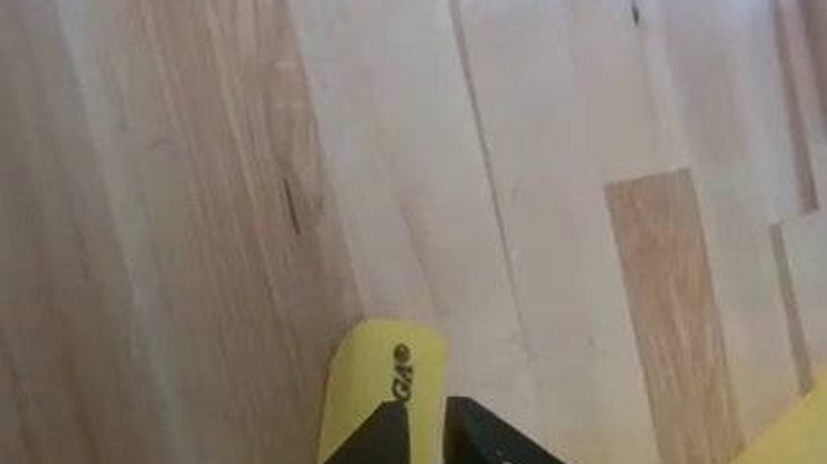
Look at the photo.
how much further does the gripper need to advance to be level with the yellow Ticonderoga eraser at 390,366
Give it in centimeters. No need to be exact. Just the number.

2

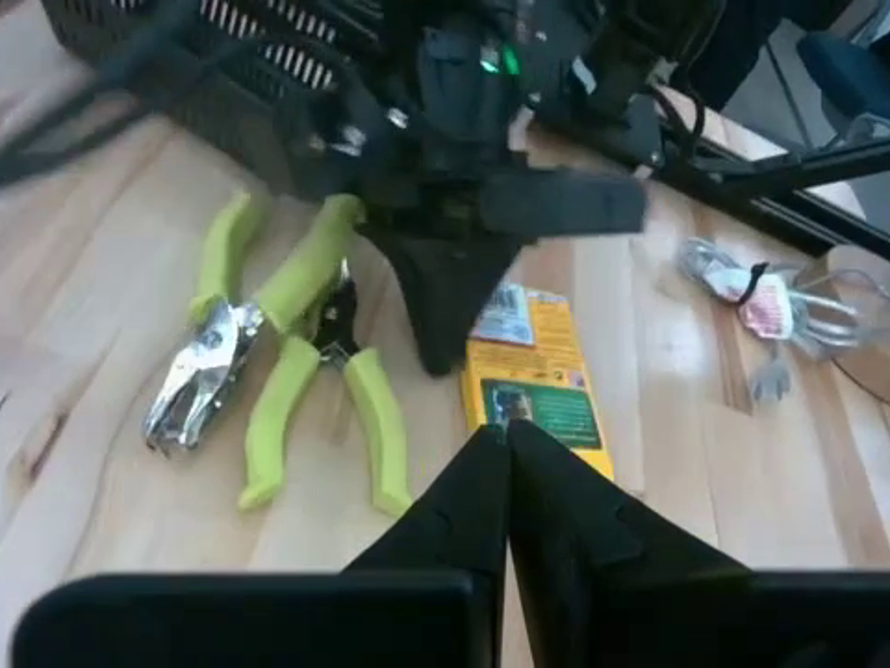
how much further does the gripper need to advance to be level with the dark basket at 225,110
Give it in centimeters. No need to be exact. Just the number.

22

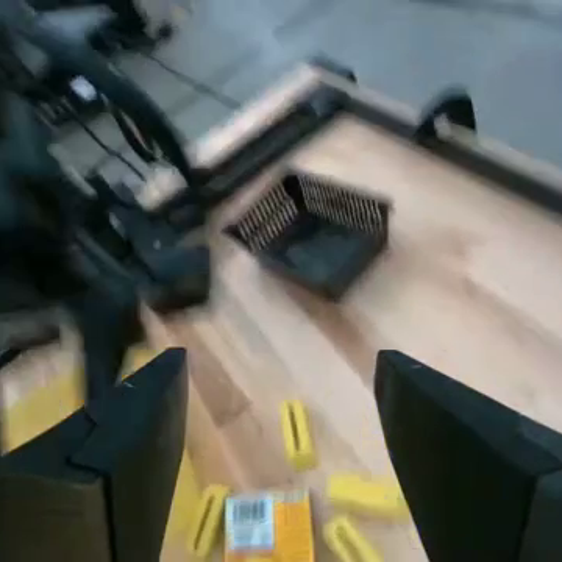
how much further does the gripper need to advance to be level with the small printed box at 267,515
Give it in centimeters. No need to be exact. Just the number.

21

